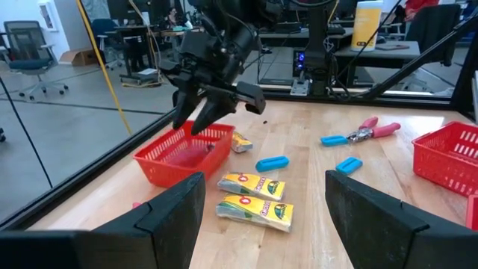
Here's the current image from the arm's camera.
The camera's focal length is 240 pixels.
Q1. If the hand sits mid-frame, which side of it, right or left, has less room to spare because of the red basket seen at (165,172)?
A1. left

Q2. With y measured downward from the top of the image, whose center has the higher y number, the yellow crayon pack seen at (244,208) or the blue eraser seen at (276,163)?
A2. the yellow crayon pack

Q3. If a level laser beam moves upward across the image from its bottom, which of the blue eraser or the yellow crayon pack does it cross first?
A3. the yellow crayon pack

